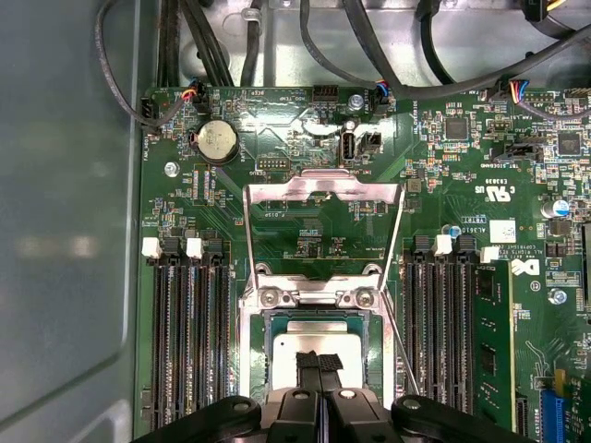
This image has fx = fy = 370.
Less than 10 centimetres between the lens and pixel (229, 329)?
No
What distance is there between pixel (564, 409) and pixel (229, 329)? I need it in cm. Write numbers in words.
Sixteen centimetres
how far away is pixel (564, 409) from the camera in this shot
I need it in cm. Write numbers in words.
Seventeen centimetres
